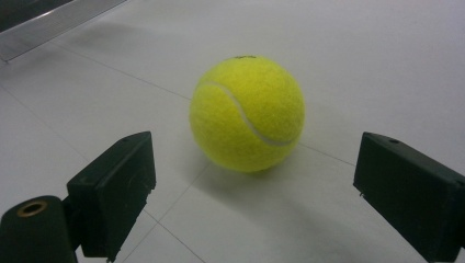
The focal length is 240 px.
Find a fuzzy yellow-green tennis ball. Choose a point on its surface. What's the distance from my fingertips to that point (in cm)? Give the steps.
Where the fingertips would meet: at (250, 145), depth ≈ 11.2 cm
Fuzzy yellow-green tennis ball: at (247, 107), depth ≈ 11.1 cm
Ahead = object depth - fingertip depth = 11.1 - 11.2 = -0.1 cm
Right of the fingertips ≈ -0.2 cm
Down from the fingertips ≈ -1.7 cm
Total distance = √(ahead² + right² + down²) = √((-0.1)² + (-0.2)² + (-1.7)²) = 1.7 cm
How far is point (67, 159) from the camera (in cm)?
19.5
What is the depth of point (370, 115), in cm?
16.7
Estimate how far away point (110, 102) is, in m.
0.24
